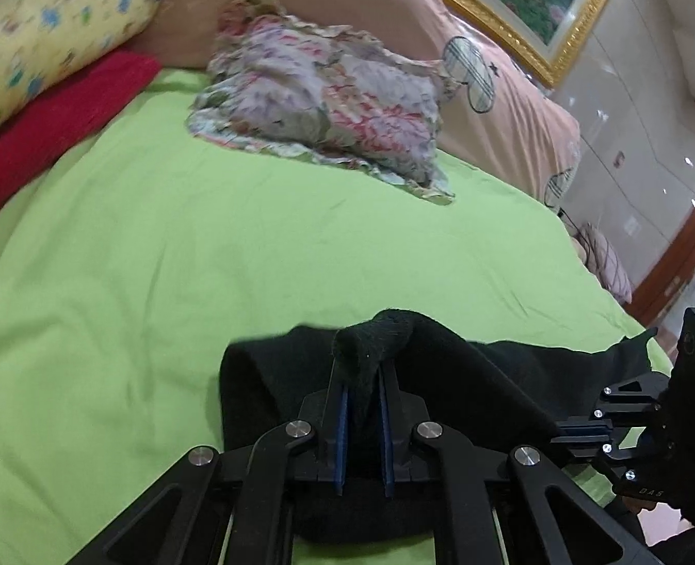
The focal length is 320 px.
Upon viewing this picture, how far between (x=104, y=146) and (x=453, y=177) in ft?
2.093

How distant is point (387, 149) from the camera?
0.481 meters

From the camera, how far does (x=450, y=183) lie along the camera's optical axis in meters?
0.619

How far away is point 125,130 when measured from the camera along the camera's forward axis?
0.923 feet

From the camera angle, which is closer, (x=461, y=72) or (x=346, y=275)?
(x=346, y=275)

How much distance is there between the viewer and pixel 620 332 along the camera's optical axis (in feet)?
1.762

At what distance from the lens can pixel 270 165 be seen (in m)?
0.370

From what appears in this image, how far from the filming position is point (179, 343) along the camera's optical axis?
16.7cm

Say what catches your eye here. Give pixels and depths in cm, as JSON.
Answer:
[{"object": "lime-green bed sheet", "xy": [162, 259], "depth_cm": 20.1}]

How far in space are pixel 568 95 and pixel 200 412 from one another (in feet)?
4.651

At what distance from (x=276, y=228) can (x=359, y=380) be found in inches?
8.56

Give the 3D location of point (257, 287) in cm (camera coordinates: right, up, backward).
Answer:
(-6.6, -0.3, -22.9)

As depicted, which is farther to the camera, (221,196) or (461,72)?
(461,72)

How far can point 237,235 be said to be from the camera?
0.843 ft

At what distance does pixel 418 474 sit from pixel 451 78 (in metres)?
0.686

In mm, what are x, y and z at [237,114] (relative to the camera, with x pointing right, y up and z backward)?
(-158, 236, -389)

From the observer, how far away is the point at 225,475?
63 mm

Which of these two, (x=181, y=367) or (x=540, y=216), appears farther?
(x=540, y=216)
